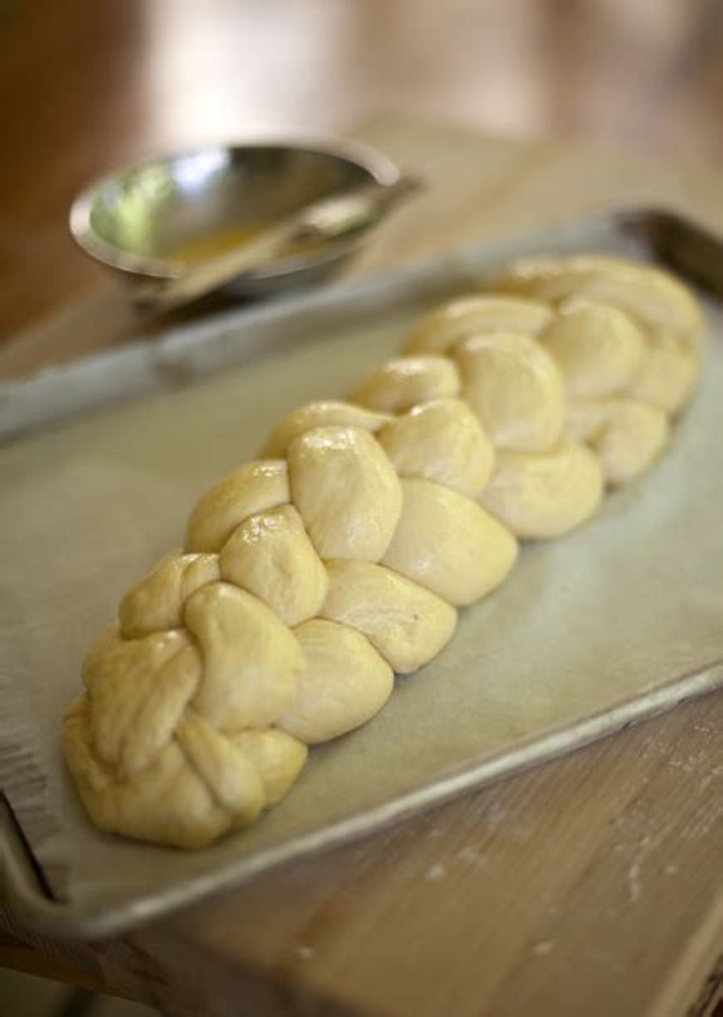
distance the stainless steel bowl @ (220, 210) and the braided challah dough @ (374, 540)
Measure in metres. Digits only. 0.290
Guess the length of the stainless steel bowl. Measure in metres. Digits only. 0.162
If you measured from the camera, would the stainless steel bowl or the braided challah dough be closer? braided challah dough
